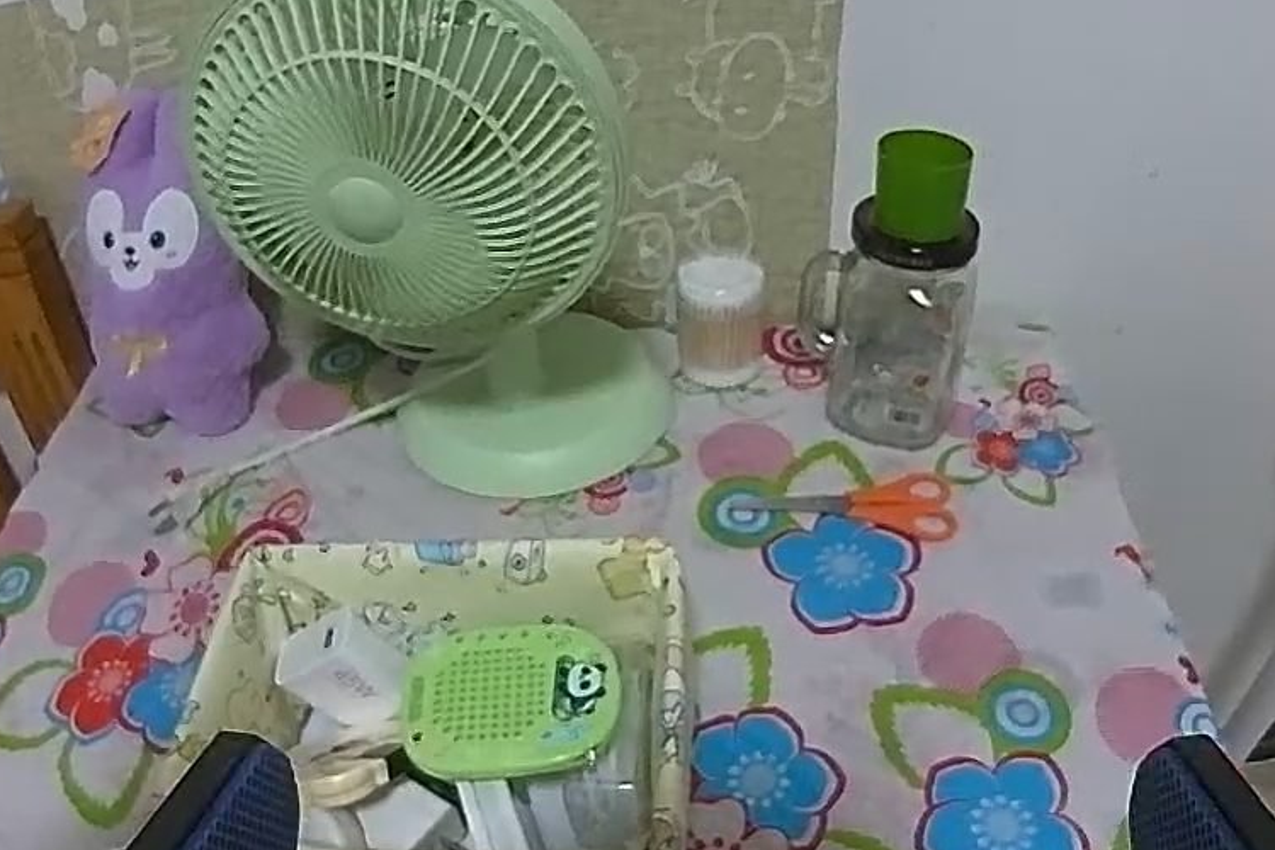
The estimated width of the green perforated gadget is 9.1 cm.
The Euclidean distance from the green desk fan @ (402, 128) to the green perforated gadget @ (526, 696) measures 23.7 cm.
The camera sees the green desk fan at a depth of 40.2 cm.
